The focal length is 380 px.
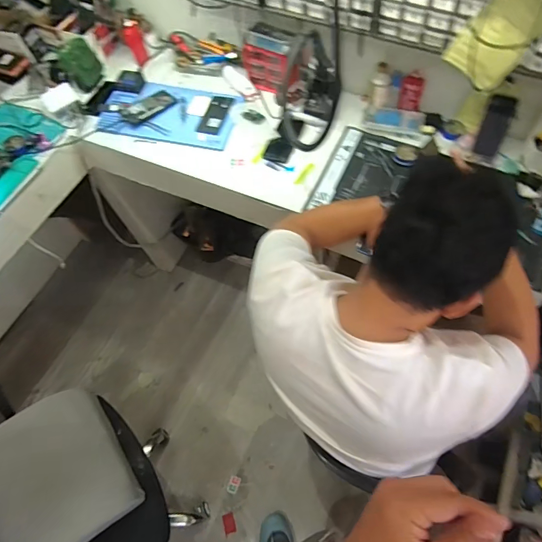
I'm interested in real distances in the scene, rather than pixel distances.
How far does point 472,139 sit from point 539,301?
0.489 meters

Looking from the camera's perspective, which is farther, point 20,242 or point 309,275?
point 20,242

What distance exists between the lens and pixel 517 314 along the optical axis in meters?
0.667

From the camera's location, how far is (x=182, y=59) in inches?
50.59

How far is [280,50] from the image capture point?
3.674ft

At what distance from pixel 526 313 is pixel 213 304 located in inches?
51.18

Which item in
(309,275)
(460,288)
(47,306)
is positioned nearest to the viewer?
(460,288)

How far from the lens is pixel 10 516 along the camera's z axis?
2.760ft

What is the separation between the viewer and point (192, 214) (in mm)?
1663

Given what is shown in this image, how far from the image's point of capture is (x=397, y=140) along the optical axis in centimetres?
106.0

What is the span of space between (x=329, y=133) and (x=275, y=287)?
67.5cm

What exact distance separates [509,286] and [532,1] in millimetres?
460

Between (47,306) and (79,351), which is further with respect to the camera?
(47,306)

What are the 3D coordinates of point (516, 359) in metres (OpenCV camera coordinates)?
(0.432, 0.155, 0.598)

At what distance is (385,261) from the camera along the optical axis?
52.0 centimetres

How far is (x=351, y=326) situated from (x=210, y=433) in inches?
41.77

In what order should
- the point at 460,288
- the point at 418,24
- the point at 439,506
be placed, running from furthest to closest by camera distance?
the point at 418,24, the point at 460,288, the point at 439,506

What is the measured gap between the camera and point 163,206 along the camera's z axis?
1596mm

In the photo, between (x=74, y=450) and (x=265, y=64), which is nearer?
(x=74, y=450)

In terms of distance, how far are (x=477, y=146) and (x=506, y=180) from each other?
0.571ft

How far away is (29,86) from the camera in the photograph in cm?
134.5

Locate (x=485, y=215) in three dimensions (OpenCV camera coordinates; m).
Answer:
(0.283, -0.071, 0.467)

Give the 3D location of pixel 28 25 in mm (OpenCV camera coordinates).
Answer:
(-738, -752, 1367)
